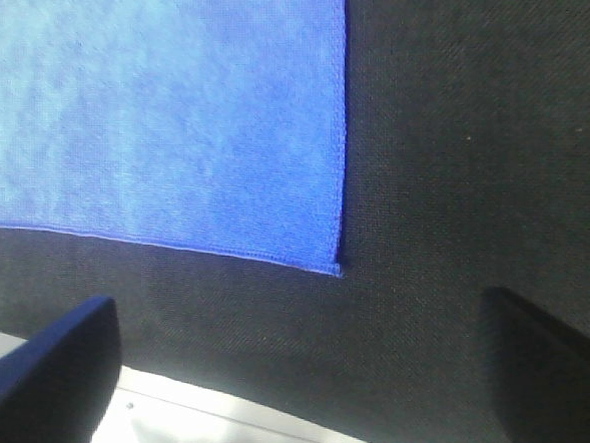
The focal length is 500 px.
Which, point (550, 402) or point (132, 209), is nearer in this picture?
point (550, 402)

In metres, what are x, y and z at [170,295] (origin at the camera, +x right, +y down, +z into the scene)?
(-0.072, 0.042, 0.292)

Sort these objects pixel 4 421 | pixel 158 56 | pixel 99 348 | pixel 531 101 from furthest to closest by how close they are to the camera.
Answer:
pixel 158 56
pixel 531 101
pixel 99 348
pixel 4 421

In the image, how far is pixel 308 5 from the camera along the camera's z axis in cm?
22.0

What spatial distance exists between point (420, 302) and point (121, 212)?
0.573 feet

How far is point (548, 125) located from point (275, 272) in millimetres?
140

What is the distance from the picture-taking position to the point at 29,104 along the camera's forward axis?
0.994ft

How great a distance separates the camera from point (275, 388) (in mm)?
276

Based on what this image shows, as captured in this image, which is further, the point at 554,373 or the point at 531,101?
the point at 531,101

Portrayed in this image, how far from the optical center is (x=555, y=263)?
0.664 ft

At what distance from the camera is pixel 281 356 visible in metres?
0.269

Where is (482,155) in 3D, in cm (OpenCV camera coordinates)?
(7.6, -2.7, 20.4)

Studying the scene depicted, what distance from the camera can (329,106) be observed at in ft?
0.743

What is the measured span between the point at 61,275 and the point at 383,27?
0.249 m

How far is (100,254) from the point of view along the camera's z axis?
1.008 ft

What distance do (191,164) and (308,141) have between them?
6.9 cm

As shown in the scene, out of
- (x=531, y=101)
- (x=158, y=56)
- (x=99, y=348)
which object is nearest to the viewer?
(x=99, y=348)

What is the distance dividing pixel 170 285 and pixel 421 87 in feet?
0.575

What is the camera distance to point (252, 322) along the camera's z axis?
27.2 centimetres

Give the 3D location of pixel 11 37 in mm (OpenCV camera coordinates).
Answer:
(-169, -110, 297)

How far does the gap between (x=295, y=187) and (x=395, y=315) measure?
3.00 inches

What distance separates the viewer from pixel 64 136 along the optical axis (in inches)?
11.70

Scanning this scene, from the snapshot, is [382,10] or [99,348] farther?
[382,10]
